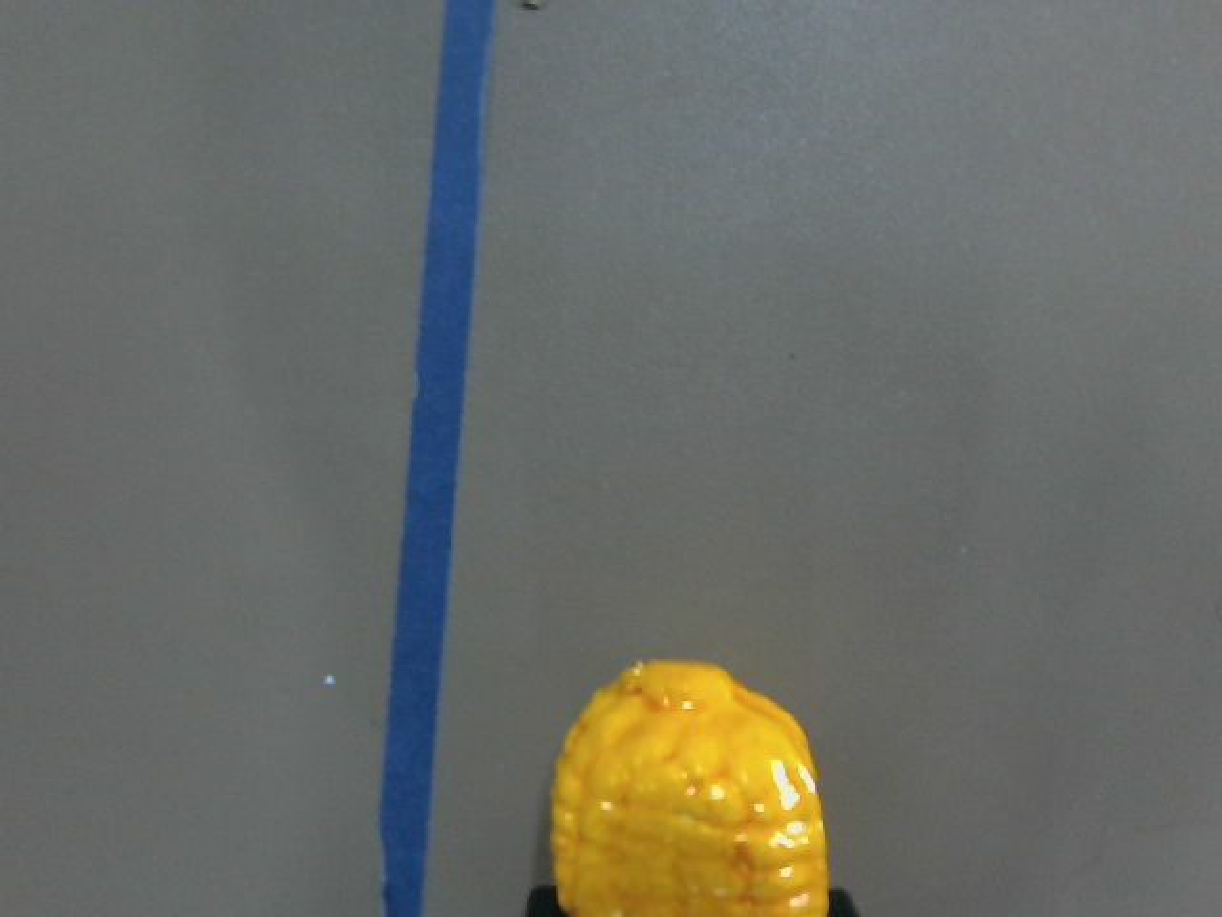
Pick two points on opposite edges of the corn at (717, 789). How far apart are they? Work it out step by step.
Physical span ≈ 4.3 cm
Edge pixels: (554, 789), (816, 789)
Span in the image = 816 - 554 = 262 px
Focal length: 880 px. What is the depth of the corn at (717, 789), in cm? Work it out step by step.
Distance from the camera = focal length * physical span / span in the image = 880 * 4.3 / 262 = 14.4 cm
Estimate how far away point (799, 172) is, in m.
0.176
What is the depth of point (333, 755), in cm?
18.3
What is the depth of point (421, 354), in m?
0.179
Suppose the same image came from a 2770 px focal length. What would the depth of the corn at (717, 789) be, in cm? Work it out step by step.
Distance from the camera = focal length * physical span / span in the image = 2770 * 4.3 / 262 = 45.5 cm
